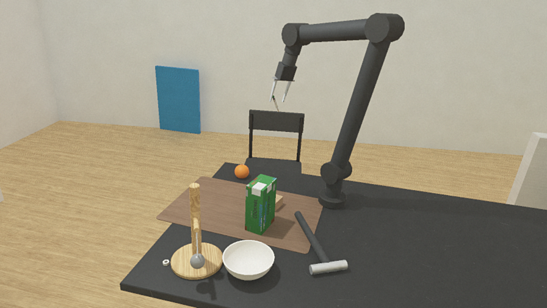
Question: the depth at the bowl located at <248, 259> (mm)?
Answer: 1044

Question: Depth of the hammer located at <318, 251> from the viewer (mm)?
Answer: 1065

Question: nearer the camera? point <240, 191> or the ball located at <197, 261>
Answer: ball located at <197, 261>

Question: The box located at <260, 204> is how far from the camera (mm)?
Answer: 1114

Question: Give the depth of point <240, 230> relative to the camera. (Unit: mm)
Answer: 1178

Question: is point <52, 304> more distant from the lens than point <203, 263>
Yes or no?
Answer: Yes

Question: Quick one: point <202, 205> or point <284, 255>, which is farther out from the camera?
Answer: point <202, 205>

